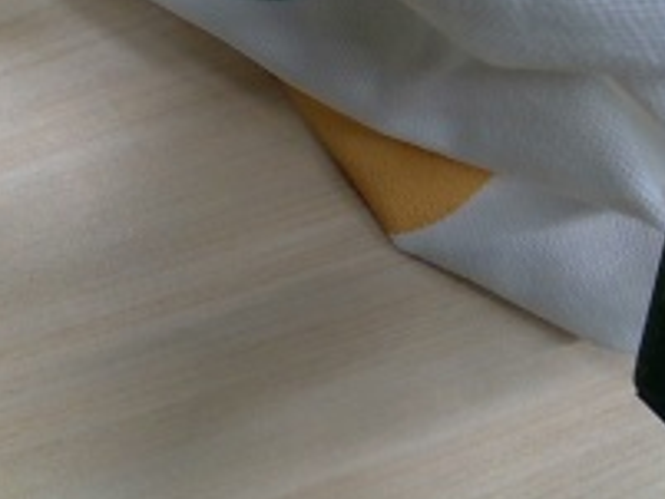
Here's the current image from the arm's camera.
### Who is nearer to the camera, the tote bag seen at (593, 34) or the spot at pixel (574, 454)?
The tote bag seen at (593, 34).

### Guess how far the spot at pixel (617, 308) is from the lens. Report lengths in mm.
The camera is 139 mm from the spot at pixel (617, 308).

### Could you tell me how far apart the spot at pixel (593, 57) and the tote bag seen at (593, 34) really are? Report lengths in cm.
It comes to 0.3 cm.

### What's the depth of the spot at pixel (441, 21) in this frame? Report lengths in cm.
It's roughly 8.5 cm from the lens.

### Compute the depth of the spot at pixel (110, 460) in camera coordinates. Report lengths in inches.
Depth: 5.4 in.

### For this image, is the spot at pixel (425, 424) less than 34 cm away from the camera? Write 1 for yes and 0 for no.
1

